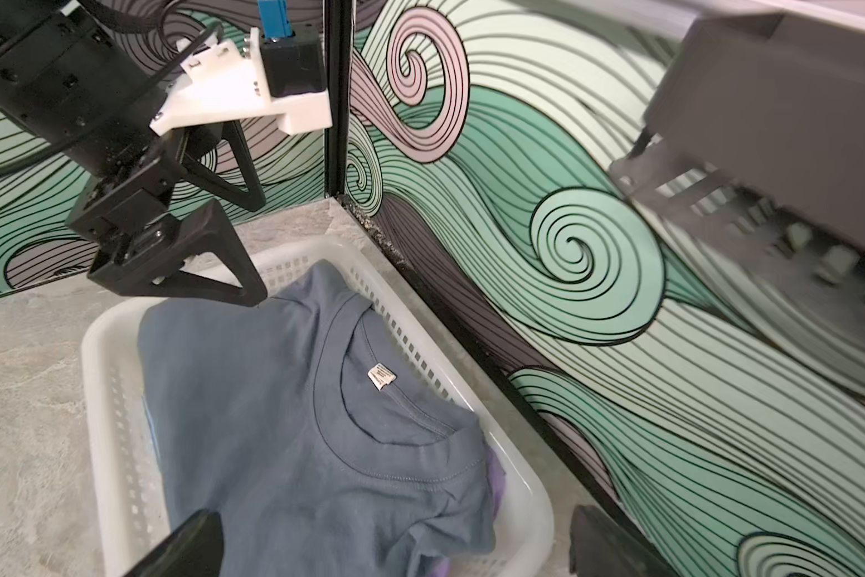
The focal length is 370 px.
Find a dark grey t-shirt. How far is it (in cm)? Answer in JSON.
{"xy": [339, 472], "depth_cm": 32.0}
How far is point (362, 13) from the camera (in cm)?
49.8
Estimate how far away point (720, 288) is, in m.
0.285
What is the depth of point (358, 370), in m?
0.387
